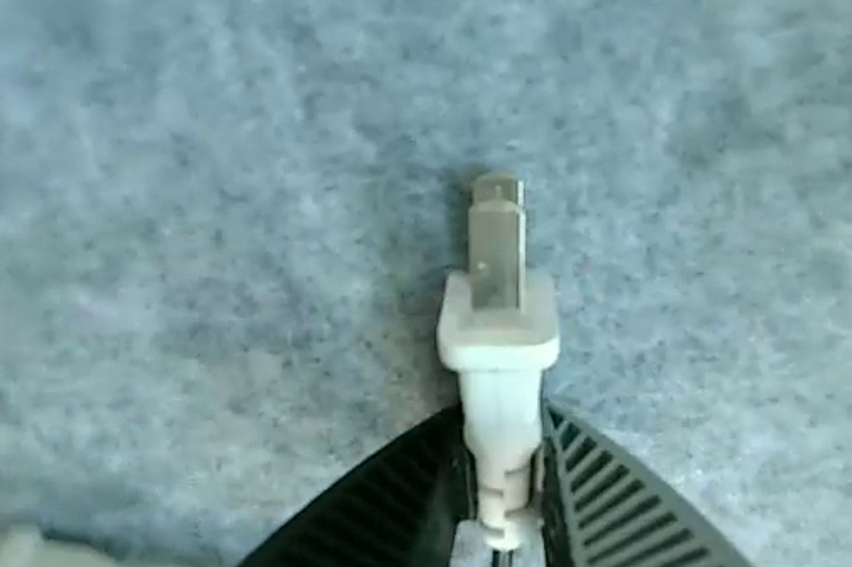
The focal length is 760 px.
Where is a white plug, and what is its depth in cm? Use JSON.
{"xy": [497, 335], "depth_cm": 10.7}
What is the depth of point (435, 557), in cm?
10.8
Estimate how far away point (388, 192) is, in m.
0.115
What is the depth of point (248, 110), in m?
0.110
